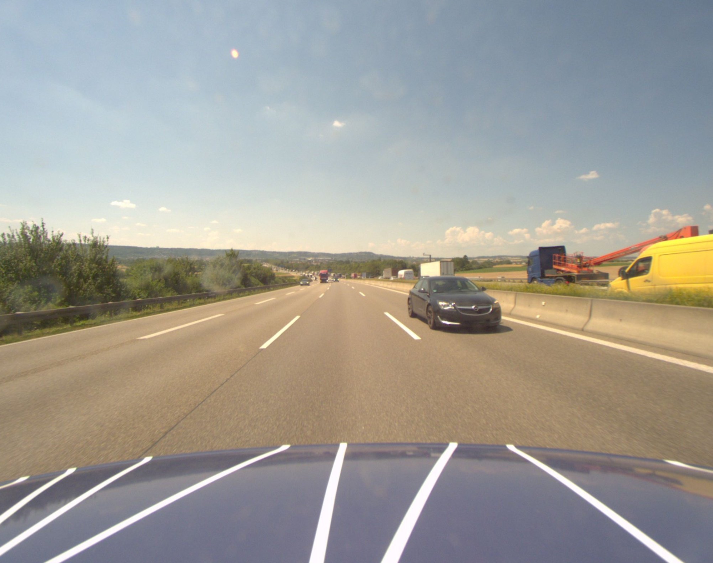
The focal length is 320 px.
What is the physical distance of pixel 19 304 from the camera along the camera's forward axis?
1235 centimetres

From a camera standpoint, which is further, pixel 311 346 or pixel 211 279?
pixel 211 279

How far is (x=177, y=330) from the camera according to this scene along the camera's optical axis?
11.0 metres

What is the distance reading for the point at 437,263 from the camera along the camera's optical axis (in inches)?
2391

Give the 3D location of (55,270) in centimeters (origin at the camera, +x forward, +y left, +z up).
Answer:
(1521, 1468, 54)

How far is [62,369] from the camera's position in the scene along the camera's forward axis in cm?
625

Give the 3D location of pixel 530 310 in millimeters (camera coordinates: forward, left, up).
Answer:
(10790, -5618, -954)

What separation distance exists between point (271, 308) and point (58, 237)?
444 inches

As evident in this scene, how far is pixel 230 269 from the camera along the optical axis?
41886 mm

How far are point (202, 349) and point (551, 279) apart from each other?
102 ft

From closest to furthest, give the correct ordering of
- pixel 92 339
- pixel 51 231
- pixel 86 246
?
1. pixel 92 339
2. pixel 51 231
3. pixel 86 246

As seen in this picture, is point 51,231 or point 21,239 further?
point 51,231

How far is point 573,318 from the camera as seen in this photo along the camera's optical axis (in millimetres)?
8780

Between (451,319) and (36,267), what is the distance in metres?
19.2

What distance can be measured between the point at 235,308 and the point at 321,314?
7244 mm

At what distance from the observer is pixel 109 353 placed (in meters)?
7.63

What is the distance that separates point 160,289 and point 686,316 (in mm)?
26371

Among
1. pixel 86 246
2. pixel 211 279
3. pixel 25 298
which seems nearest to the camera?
pixel 25 298

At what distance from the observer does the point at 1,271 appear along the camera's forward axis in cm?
1387

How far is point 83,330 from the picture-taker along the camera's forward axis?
37.3 feet

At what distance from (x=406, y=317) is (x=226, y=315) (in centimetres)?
863

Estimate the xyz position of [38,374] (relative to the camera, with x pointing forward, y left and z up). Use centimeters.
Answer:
(601, 614, -179)

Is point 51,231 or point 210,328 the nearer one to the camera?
point 210,328
